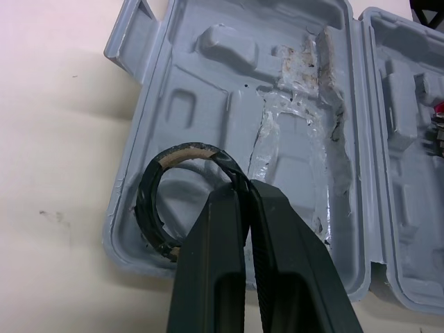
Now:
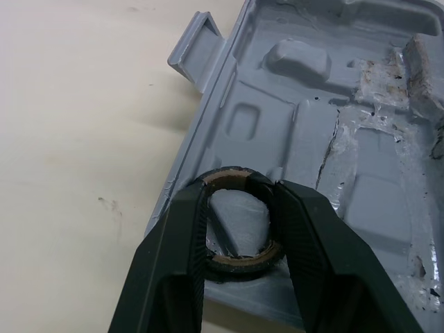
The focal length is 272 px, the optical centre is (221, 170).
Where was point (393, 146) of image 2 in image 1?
[305, 128]
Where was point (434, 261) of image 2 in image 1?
[328, 220]
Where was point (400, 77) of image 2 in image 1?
[313, 65]
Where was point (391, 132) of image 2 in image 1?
[304, 116]
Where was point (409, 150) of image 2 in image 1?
[316, 132]
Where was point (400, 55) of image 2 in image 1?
[314, 43]
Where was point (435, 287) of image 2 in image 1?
[327, 238]
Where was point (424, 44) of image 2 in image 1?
[332, 38]
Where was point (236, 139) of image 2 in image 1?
[177, 127]
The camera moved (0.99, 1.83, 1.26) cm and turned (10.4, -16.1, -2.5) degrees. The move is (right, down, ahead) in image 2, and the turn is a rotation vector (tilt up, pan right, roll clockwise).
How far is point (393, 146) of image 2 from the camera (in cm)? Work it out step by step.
Same point in image 1: (305, 128)
Lens distortion: small
Without the rotation = (305, 128) rotated by (-10.4, 16.1, 2.5) degrees = (399, 182)
Shift in y = 182 - 146 = 36 px
Pixels from centre = 182 - 170 = 12 px
Depth = (focal length · move down - pixels from centre · move ahead) / shift = (272 · 1.83 - 12 · 1.26) / 36 = (497.76 - 15.12) / 36 = 482.64 / 36 = 13.4 cm
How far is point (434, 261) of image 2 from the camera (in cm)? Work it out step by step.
Same point in image 1: (328, 220)
Lens distortion: too large to triangulate
Depth by eye ≈ 10.0 cm
